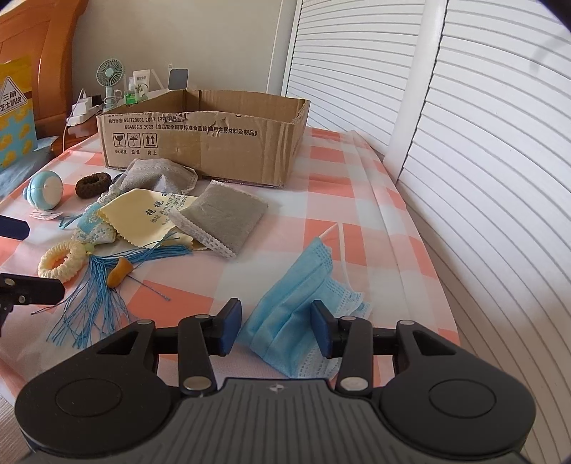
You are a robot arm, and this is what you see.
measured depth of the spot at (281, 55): 90 cm.
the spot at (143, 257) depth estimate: 19 cm.
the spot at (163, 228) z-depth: 21 cm.
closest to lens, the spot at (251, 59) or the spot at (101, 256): The spot at (101, 256).
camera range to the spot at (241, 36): 82 cm.
